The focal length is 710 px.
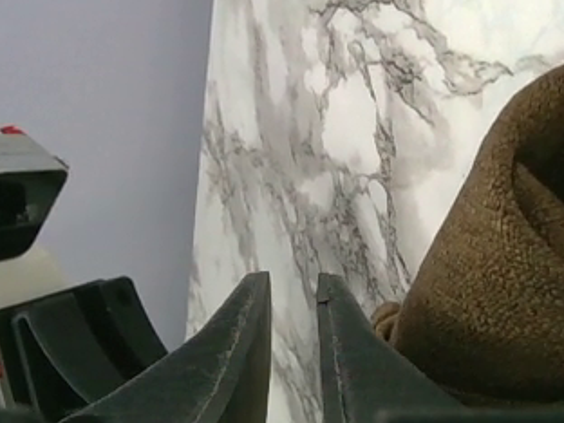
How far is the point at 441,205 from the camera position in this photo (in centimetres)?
21.5

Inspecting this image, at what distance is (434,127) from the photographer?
21.8 centimetres

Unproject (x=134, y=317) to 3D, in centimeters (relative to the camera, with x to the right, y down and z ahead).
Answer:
(-5.5, 4.0, 27.3)

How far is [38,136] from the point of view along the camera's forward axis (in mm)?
566

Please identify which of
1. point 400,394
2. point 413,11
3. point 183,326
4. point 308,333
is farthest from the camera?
point 183,326

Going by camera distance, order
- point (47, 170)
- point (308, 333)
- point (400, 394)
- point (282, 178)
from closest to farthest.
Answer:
1. point (400, 394)
2. point (47, 170)
3. point (308, 333)
4. point (282, 178)

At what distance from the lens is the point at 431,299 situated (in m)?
0.12

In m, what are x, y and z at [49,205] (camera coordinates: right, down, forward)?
(-0.084, -0.002, 0.263)

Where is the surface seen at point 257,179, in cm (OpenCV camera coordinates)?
(-1.3, -1.8, 40.5)

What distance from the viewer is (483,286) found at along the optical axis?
0.11 m

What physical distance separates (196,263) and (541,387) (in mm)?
486

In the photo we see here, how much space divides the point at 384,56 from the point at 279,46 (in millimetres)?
122

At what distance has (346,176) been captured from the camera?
0.938 ft

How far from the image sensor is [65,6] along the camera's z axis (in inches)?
20.55

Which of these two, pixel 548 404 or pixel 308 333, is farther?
pixel 308 333

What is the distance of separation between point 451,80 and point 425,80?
0.01 m

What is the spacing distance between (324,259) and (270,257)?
8.2 cm

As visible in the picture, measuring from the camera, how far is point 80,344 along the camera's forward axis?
0.24 meters

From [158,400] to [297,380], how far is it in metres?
0.27

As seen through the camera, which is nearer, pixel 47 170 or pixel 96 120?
pixel 47 170

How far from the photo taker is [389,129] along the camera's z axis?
247mm

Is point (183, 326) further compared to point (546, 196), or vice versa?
point (183, 326)

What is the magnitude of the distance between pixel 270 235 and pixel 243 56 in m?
0.12
